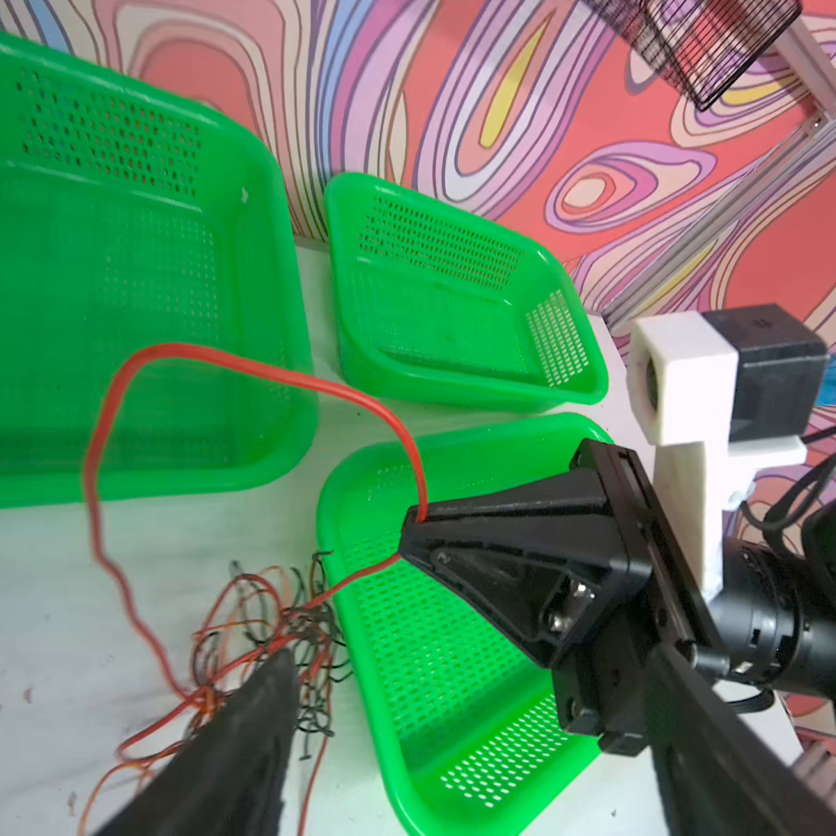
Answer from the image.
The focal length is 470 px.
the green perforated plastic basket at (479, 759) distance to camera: 0.368m
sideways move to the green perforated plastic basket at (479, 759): 0.008m to the right
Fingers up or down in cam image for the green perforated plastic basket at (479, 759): down
